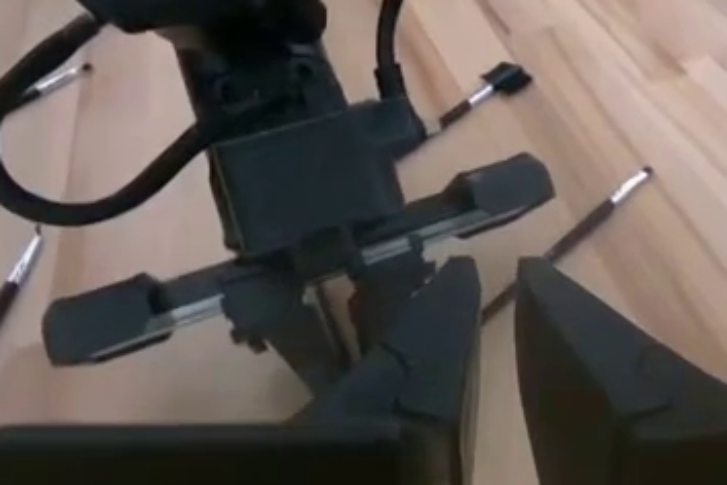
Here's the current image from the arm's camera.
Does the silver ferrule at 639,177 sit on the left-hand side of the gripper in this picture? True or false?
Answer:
false
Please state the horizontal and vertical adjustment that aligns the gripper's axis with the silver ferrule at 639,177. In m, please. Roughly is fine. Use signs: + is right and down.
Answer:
0.10, 0.07
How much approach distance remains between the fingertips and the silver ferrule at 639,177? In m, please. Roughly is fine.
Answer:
0.23
